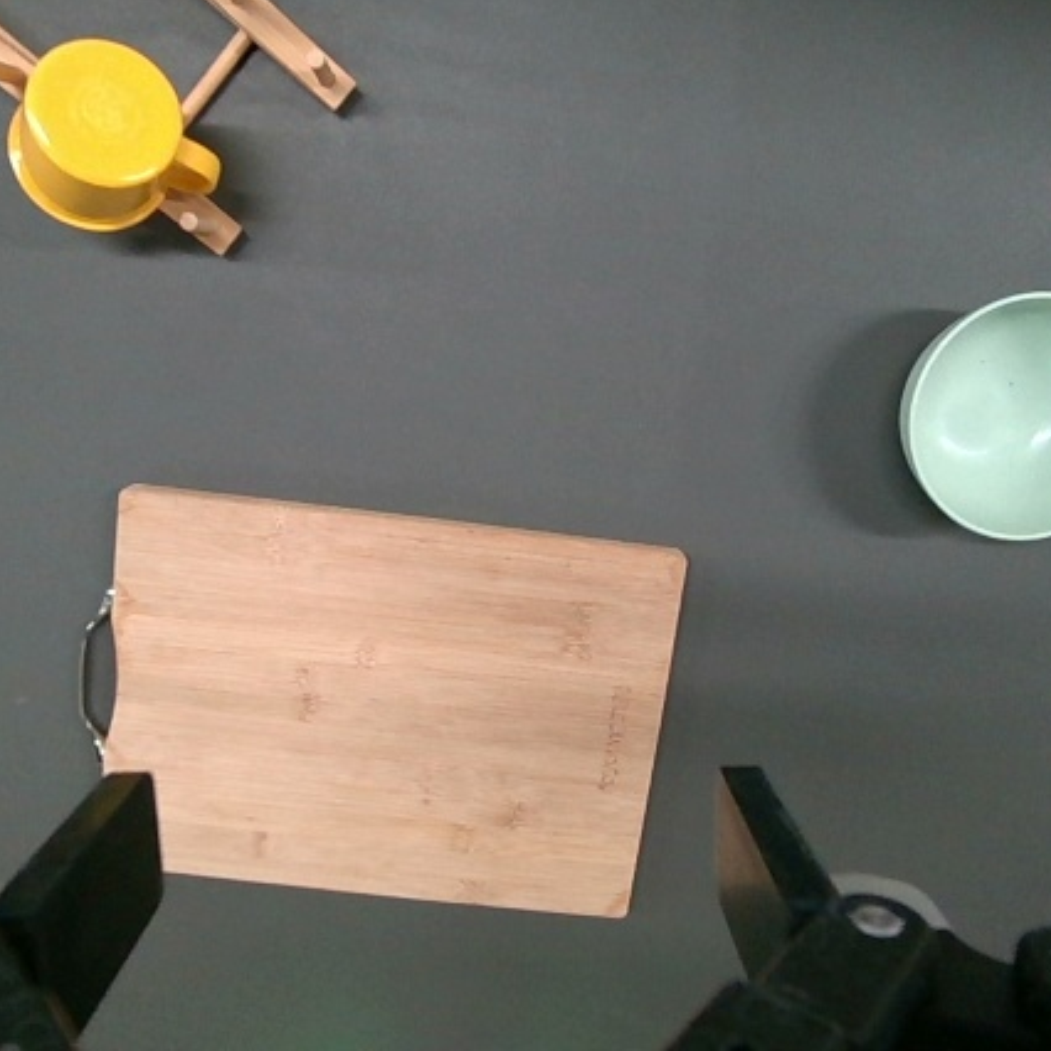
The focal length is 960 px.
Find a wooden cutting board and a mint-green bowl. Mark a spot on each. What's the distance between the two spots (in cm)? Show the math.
Wooden cutting board: pixel (376, 704), depth: about 57.3 cm
Mint-green bowl: pixel (1027, 408), depth: about 55.7 cm
Difference in the image plane: about 42.2 cm
Depth difference = 57.3 - 55.7 = 1.6 cm
Distance = sqrt(difference in the image plane^2 + depth difference^2) = sqrt(42.2^2 + 1.6^2) = 42.2 cm
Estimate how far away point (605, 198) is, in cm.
54.3
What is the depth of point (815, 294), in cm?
55.4
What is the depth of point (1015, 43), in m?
0.54
